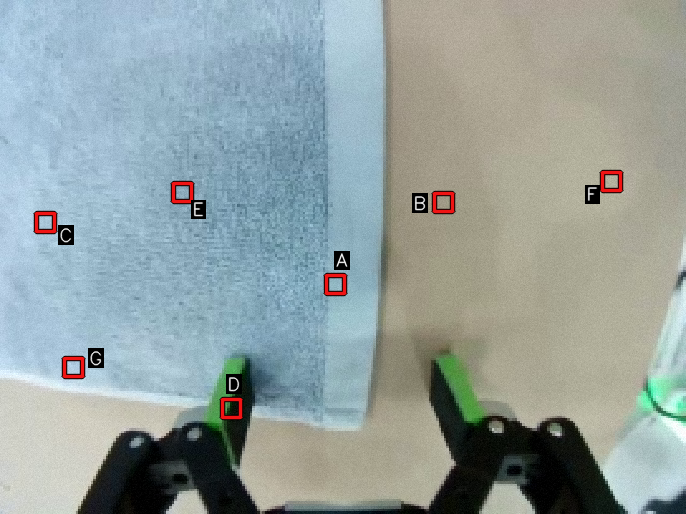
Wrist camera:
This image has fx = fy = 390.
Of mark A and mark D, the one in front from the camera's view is mark D.
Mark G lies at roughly 15.8 cm from the camera.
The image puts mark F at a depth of 11.8 cm.
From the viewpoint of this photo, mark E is 12.7 cm away.
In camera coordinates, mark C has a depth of 13.2 cm.
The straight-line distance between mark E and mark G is 11.4 cm.
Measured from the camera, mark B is 12.5 cm away.
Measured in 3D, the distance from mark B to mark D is 9.5 cm.
